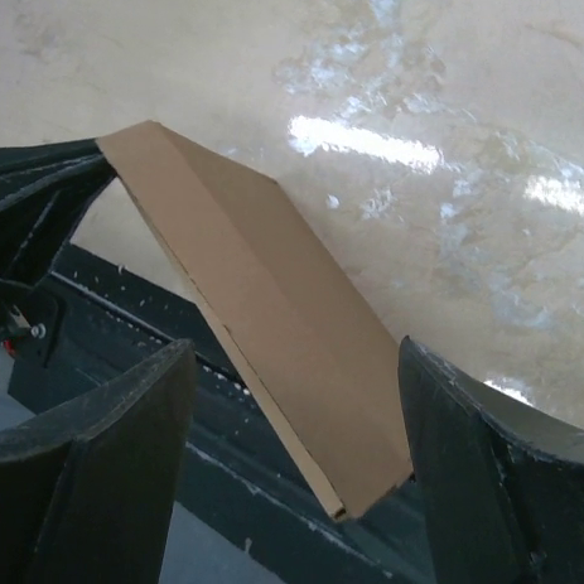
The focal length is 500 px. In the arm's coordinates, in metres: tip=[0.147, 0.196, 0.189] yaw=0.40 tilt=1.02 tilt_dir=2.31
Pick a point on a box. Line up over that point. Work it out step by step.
Box: at (315, 356)
Where the gripper would land: (436, 333)
Error right in the picture ≈ -0.020 m
Error up in the picture ≈ -0.007 m
Picture right, in the arm's axes = (cos(yaw), sin(yaw)) = (cos(0.40), sin(0.40)) = (0.921, 0.389)
Picture up, in the arm's axes = (-sin(yaw), cos(yaw)) = (-0.389, 0.921)
Move = error right · picture right + error up · picture up = -0.020 · (0.921, 0.389) + (-0.007) · (-0.389, 0.921) = (-0.016, -0.014) m
Goal = tip + move = (0.147, 0.196) + (-0.016, -0.014) = (0.131, 0.182) m
Length of the move = √((-0.016)² + (-0.014)²) = 0.021 m
Already lined up (within 0.02 m)? 0.021 ≥ 0.02, so no
